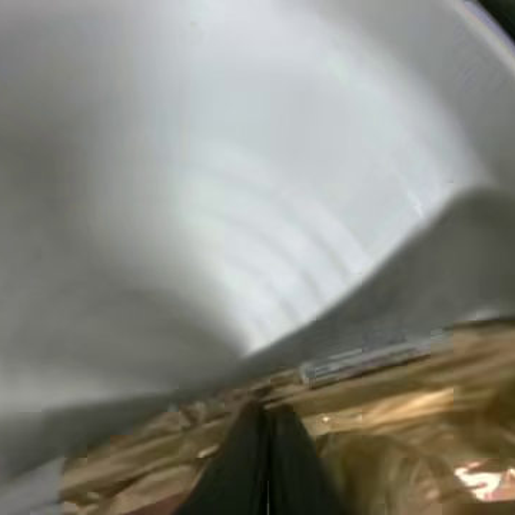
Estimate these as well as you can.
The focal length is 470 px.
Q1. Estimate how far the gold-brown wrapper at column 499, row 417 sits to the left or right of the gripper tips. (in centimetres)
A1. 5.3 centimetres to the right

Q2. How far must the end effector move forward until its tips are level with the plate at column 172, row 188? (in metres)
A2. 0.025 metres

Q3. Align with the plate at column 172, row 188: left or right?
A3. left

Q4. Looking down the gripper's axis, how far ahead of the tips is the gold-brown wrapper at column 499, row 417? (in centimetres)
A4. 0.9 centimetres

